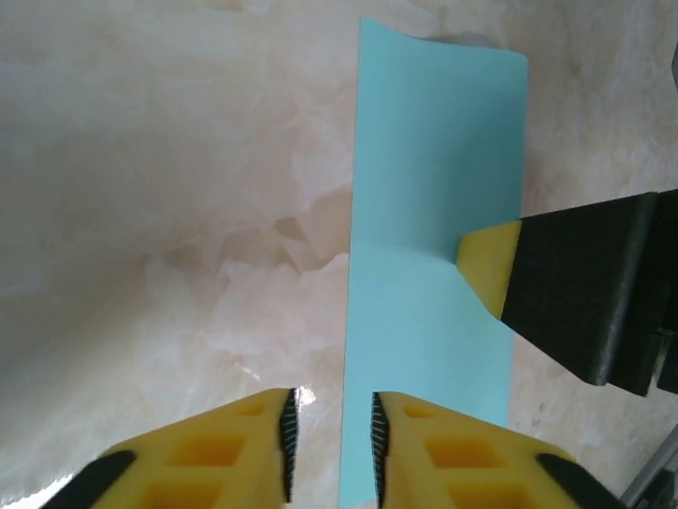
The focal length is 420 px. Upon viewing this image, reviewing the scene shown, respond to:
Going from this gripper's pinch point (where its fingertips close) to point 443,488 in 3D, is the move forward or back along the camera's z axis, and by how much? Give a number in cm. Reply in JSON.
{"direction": "back", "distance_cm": 3.8}

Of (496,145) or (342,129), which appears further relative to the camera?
(496,145)

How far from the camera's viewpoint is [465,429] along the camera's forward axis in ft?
0.233

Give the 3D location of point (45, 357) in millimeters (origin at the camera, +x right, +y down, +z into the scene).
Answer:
(-71, 25, 102)

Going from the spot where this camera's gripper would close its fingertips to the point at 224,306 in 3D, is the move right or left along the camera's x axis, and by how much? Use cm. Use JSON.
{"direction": "left", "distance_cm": 3.4}

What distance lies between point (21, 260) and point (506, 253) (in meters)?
0.142

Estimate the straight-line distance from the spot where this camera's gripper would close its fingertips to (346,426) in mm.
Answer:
79

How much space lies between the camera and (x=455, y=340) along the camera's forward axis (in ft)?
0.671

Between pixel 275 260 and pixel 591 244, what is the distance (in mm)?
100

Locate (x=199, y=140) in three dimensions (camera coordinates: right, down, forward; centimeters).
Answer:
(-3.9, -3.4, 12.1)

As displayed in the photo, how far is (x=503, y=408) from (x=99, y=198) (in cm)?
23.1

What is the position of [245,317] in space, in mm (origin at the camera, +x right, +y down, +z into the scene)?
(-28, 19, 134)

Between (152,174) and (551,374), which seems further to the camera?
(551,374)

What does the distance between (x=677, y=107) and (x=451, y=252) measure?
0.361m

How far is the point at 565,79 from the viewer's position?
253 millimetres

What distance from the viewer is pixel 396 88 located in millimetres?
167

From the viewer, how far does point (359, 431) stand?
170mm

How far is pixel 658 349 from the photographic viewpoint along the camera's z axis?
0.123 meters

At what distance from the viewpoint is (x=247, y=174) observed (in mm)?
131

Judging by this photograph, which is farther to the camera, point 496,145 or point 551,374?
point 551,374

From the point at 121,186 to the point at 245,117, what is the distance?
4.3cm

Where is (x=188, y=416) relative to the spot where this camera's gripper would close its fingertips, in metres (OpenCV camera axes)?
(-0.044, 0.013, 0.032)

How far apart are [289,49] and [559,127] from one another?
7.64 inches

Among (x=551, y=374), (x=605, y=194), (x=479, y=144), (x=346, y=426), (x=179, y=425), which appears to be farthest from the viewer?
(x=605, y=194)

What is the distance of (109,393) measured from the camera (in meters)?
0.112

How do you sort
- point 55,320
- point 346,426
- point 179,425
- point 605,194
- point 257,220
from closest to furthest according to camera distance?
point 179,425 → point 55,320 → point 257,220 → point 346,426 → point 605,194

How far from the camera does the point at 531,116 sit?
0.232 meters
